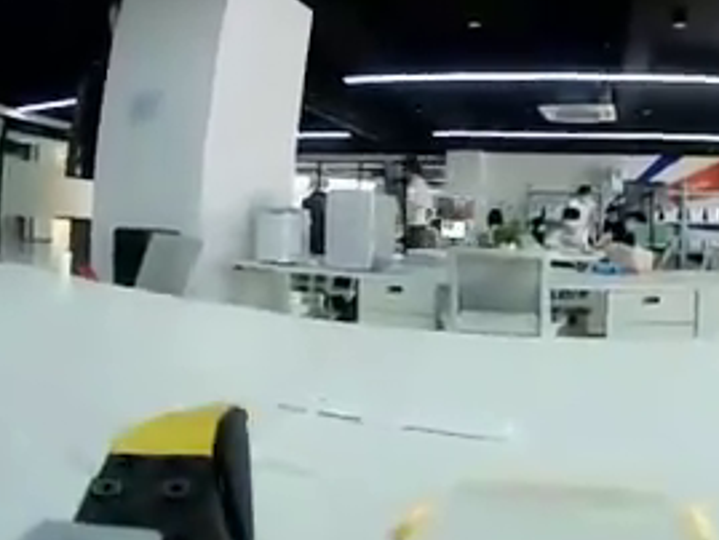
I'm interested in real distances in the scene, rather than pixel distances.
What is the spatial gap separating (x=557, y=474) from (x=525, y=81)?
5244 millimetres

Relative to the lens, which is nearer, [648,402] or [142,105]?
[648,402]

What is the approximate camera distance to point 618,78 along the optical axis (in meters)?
4.625

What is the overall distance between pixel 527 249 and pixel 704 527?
206.0 cm

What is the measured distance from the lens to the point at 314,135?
5859 millimetres

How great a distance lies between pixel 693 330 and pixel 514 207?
313.2cm

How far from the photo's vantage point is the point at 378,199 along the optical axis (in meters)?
2.877

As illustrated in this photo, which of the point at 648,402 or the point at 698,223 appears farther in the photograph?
the point at 698,223

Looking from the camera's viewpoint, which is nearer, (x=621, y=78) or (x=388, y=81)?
(x=621, y=78)

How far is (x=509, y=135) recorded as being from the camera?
5104 mm

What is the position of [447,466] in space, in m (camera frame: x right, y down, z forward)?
(0.074, 0.192, 0.525)

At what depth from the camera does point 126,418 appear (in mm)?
605

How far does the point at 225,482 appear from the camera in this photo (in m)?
0.102

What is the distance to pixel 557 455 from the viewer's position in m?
0.528

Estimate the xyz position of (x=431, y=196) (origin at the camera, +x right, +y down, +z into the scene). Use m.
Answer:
(0.706, -0.717, 5.456)

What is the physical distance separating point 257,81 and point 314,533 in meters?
3.531

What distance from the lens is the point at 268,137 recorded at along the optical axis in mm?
3771
